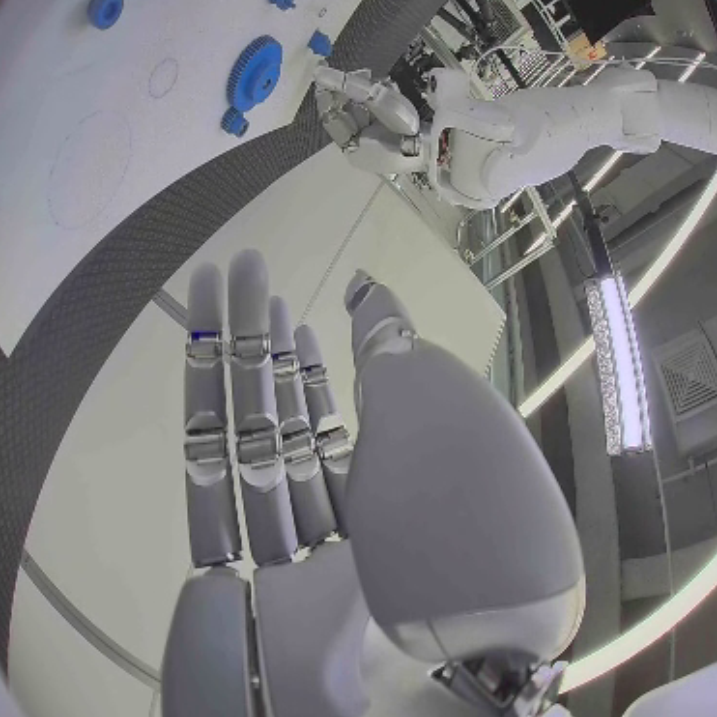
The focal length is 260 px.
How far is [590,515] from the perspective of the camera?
5.181 feet

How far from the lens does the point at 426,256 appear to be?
4.500 ft

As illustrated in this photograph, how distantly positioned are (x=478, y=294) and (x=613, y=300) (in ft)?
3.377

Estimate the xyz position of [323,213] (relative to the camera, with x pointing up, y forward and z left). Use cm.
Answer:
(56.6, 121.6, 17.7)

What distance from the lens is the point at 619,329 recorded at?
1.467 ft

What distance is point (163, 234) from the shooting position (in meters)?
0.229

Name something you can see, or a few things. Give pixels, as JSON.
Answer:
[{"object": "blue gear", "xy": [256, 62]}, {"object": "white task board", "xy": [107, 188]}]

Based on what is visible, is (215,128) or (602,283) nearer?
(215,128)

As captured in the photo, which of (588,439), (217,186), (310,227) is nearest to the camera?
(217,186)

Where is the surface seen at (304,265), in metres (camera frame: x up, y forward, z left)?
(0.349, 1.205, 0.257)

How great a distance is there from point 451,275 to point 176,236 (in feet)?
4.590

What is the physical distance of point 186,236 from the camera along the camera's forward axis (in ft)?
0.921

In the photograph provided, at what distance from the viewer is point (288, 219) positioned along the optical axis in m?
1.153

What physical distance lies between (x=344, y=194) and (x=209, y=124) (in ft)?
3.847

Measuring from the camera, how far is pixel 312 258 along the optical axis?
1.216 metres

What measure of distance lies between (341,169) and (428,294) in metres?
0.704

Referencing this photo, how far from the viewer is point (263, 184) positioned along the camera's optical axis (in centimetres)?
41.5

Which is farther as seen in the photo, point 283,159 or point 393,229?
point 393,229
